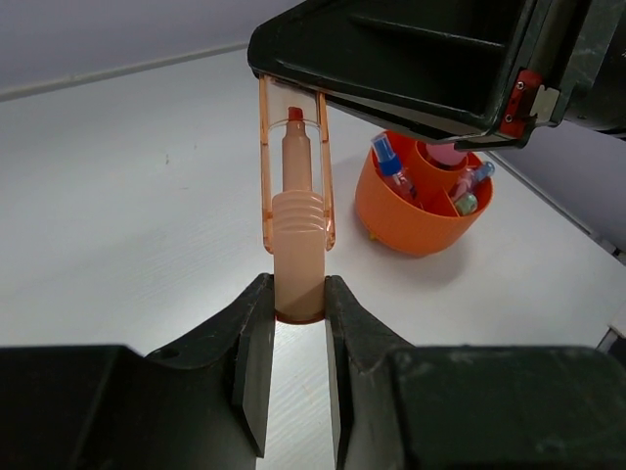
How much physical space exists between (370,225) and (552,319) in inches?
9.94

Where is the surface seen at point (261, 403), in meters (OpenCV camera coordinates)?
(-0.015, 0.045, 0.105)

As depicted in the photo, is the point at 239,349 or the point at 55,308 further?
the point at 55,308

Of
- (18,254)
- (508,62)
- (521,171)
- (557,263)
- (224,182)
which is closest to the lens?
(508,62)

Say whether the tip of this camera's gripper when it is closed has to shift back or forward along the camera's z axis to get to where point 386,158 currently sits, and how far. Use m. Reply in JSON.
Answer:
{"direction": "forward", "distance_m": 0.238}

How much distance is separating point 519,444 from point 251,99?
2.038 ft

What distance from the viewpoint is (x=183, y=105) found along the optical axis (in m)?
0.554

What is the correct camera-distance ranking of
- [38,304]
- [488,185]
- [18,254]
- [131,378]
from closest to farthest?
[131,378]
[38,304]
[18,254]
[488,185]

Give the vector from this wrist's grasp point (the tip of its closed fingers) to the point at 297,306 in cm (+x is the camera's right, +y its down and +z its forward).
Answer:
(0.0, 0.7, -1.5)

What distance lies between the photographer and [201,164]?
1.620ft

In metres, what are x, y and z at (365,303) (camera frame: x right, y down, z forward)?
(0.055, 0.069, 0.426)

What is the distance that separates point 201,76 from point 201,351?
24.23 inches

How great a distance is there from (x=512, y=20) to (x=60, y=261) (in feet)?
1.385

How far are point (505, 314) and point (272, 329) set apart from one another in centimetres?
41.1

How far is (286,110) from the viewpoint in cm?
13.2

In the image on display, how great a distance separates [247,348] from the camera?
0.274ft

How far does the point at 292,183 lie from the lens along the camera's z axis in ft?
0.431

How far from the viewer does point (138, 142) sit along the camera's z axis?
49.4 centimetres

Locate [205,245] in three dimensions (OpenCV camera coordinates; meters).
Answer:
(-0.122, 0.005, 0.426)

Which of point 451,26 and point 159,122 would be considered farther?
point 159,122

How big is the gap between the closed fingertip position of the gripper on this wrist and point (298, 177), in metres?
0.042

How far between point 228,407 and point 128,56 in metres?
0.669

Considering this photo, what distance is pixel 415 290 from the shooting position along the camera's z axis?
1.474ft

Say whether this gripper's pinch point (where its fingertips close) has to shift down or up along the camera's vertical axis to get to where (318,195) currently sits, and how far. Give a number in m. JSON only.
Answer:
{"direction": "up", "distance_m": 0.032}

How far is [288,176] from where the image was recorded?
0.131 metres

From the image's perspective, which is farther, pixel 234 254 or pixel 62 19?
pixel 62 19

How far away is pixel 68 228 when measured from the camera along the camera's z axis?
404 mm
